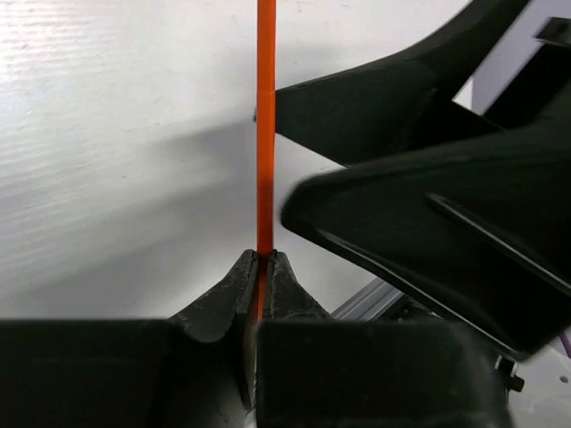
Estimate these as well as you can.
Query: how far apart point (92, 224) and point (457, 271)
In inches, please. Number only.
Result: 7.2
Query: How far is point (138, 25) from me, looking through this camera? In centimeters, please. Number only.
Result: 19.8
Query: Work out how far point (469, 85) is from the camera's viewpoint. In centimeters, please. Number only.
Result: 54.6
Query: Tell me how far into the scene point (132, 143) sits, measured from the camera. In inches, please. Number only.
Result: 8.2
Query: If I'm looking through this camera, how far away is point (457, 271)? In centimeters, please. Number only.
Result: 10.1
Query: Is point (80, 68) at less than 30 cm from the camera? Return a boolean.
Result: true
